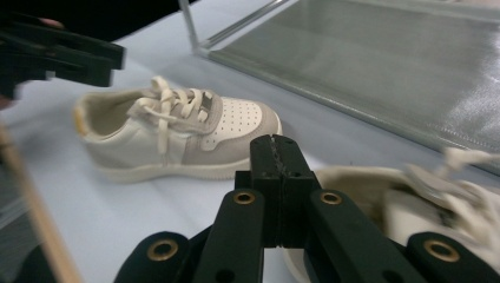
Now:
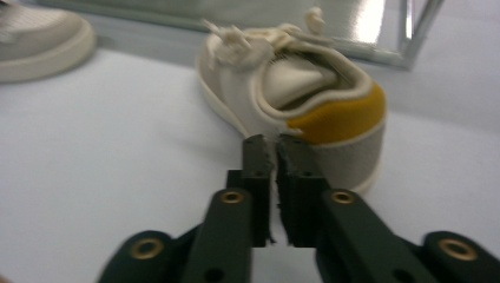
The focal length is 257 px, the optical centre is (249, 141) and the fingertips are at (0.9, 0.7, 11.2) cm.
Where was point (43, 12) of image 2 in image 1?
[242, 110]
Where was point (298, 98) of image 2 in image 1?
out of view
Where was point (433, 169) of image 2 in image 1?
out of view
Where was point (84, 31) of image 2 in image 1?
[277, 132]
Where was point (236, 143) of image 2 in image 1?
out of view
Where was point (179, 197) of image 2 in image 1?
out of view
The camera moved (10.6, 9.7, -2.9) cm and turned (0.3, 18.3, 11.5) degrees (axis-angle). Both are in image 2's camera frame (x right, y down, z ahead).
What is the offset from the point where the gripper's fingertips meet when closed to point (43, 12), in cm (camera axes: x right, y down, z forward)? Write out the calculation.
Same point in image 1: (242, 110)
Lens distortion: small
Corrected for the turn = (242, 110) rotated by (-0.3, -18.3, -11.5) degrees = (150, 120)
Shift in y = 120 − 12 = 108 px
Pixels from centre = 120 − 141 = -21 px
Depth = (focal length × move down − pixels from centre × move ahead) / shift = (257 × 9.7 − (-21) × (-2.9)) / 108 = (2492.9 − 60.9) / 108 = 2432 / 108 = 22.5 cm
Right of the camera ≈ -18.2 cm
Down from the camera ≈ -11.4 cm
From the fingertips = (right, down, depth) − fingertips = (-18.2, -11.4, 22.5) − (0.9, 0.7, 11.2) = (-19.1, -12.1, 11.3) cm
Between the fingers? no
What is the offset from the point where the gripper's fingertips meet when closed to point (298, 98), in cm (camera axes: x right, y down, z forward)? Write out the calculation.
Same point in image 1: out of view, so can't triangulate
Depth by eye ≈ 11.3 cm
Right of the camera = (x − centre x) × depth / focal length = (298 − 249) × 11.3 / 257 = 2.2 cm
Down from the camera = (y − centre y) × depth / focal length = (98 − 141) × 11.3 / 257 = -1.9 cm
From the fingertips = (right, down, depth) − fingertips = (2.2, -1.9, 11.3) − (0.9, 0.7, 11.2) = (1.3, -2.6, 0.1) cm
Between the fingers? no
